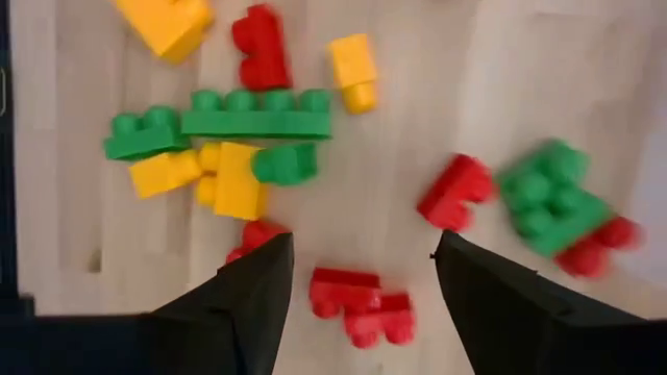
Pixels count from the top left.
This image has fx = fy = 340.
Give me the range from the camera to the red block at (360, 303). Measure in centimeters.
About 28.8 cm
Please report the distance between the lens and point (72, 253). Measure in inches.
About 13.1 in
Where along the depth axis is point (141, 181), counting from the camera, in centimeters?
About 28.7 cm
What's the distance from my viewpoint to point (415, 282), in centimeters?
About 31.6 cm
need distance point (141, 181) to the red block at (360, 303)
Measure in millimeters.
About 216 mm
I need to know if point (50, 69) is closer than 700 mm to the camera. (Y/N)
Y
